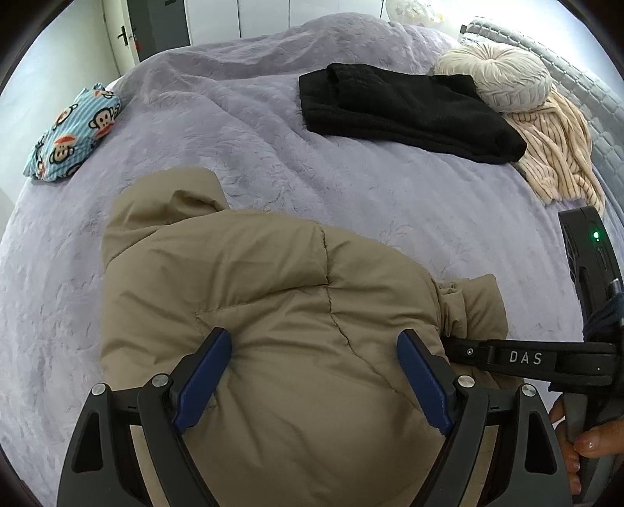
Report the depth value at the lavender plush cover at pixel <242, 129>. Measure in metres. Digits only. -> 0.336
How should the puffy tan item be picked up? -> Pinch a fold of its fabric
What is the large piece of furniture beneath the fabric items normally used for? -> Sleeping or resting
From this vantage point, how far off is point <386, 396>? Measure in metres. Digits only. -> 0.101
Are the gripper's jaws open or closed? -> The gripper's jaws are open.
